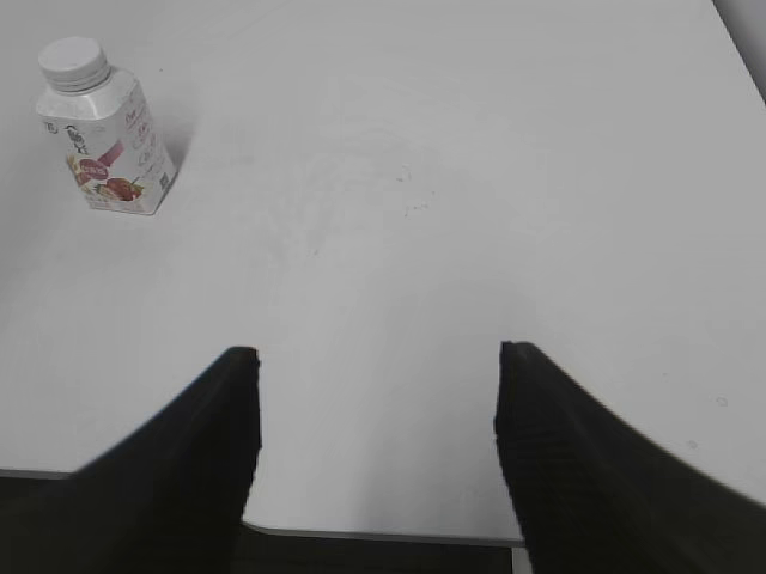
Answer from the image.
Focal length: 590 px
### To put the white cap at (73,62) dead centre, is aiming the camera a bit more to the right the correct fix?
no

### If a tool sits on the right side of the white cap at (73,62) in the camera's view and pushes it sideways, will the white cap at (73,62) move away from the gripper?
yes

